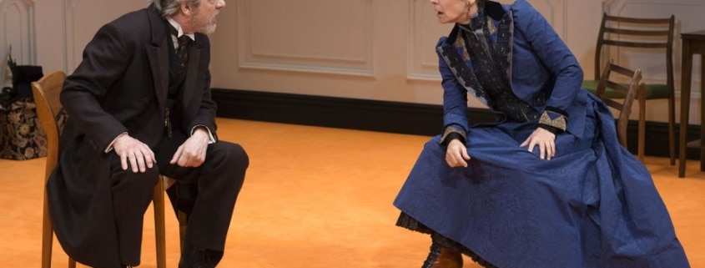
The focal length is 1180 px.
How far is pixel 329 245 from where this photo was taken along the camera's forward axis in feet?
15.0

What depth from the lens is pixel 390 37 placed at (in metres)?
7.43

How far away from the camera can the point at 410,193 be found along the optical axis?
3.78 metres

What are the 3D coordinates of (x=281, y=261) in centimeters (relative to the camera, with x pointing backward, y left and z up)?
(-433, 26, -47)

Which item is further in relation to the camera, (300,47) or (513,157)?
(300,47)

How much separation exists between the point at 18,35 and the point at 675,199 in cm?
377

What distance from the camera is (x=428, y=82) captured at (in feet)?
24.1

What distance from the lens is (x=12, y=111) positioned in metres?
6.40

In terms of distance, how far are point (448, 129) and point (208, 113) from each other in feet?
2.54

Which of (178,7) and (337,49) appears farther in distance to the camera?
(337,49)

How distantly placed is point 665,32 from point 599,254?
3.11 m

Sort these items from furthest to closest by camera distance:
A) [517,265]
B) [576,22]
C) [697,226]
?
1. [576,22]
2. [697,226]
3. [517,265]

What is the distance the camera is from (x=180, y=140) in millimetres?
3770

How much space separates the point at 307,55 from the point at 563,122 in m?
4.21

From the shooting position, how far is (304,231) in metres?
4.81

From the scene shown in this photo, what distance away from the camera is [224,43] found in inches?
316

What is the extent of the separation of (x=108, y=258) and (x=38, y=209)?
74.4 inches

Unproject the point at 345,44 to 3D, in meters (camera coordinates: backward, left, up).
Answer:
(-7.59, 0.04, 0.57)

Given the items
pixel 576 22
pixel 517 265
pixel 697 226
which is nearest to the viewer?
pixel 517 265

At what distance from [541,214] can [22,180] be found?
321 cm

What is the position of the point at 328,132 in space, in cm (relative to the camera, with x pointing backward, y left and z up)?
(-746, 15, 1)

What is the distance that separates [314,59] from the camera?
7742 mm

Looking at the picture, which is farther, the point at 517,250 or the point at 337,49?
the point at 337,49
